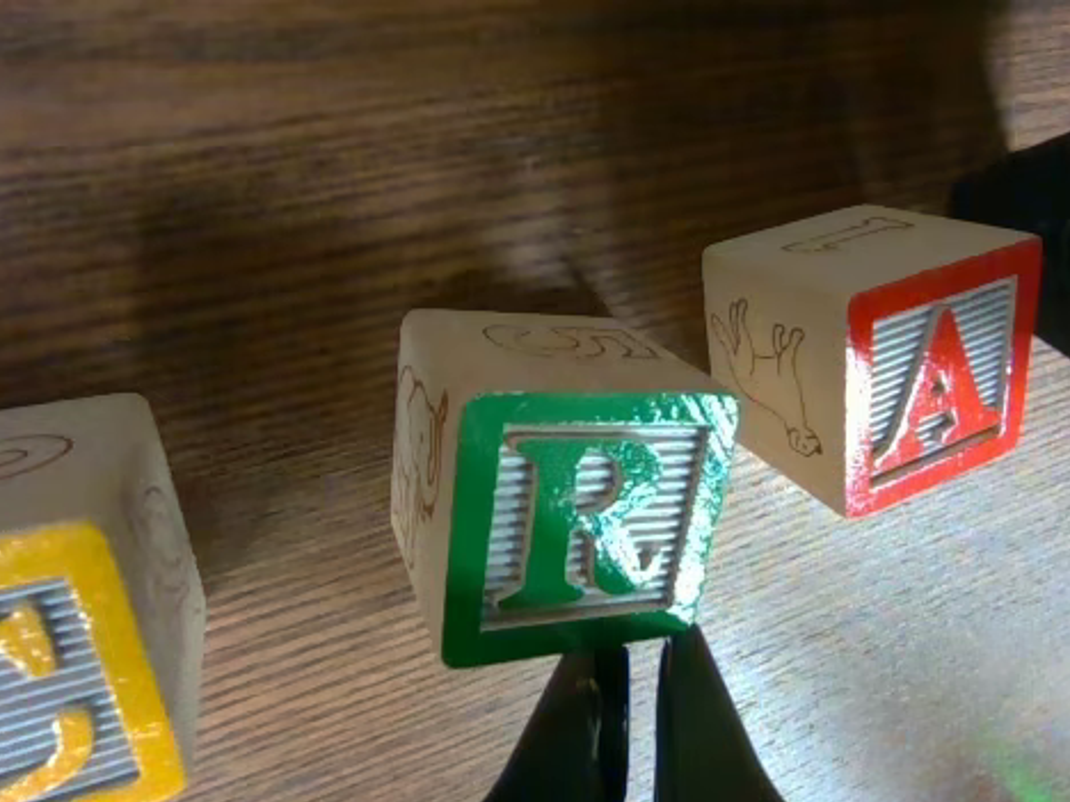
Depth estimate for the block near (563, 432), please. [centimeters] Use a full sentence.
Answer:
Measured from the camera, the block near (563, 432) is 7.2 cm away.
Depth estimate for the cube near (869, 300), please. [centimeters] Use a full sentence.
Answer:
Measured from the camera, the cube near (869, 300) is 8.2 cm away.
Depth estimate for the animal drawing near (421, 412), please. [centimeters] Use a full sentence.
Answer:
Measured from the camera, the animal drawing near (421, 412) is 8.1 cm away.
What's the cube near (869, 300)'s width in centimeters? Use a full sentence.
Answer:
A gripper closing on the cube near (869, 300) needs an opening of about 4.1 cm.
